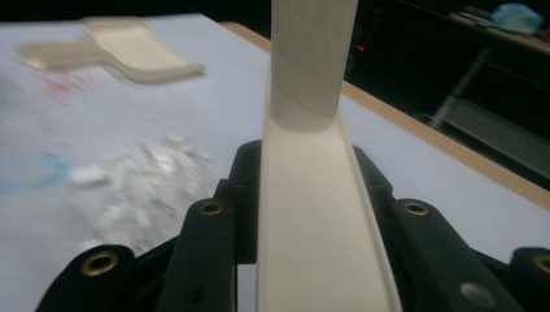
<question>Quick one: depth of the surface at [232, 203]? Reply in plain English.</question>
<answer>From the viewpoint of this photo, the surface at [232, 203] is 8 cm away.</answer>
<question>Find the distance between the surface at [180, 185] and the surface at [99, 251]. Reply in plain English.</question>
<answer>Measured point to point, the surface at [180, 185] and the surface at [99, 251] are 18 cm apart.</answer>
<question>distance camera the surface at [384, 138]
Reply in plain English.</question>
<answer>Seen from the camera, the surface at [384, 138] lies at a depth of 37 cm.</answer>
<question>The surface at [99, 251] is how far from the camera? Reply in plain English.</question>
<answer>As far as I can tell, the surface at [99, 251] is 6 cm from the camera.</answer>
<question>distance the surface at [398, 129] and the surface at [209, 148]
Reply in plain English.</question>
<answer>The Euclidean distance from the surface at [398, 129] to the surface at [209, 148] measures 27 cm.</answer>
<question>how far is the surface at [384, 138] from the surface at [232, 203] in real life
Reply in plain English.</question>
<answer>A straight line from the surface at [232, 203] to the surface at [384, 138] would be 33 cm long.</answer>
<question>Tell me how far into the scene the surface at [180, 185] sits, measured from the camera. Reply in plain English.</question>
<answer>The distance between the lens and the surface at [180, 185] is 24 cm.</answer>
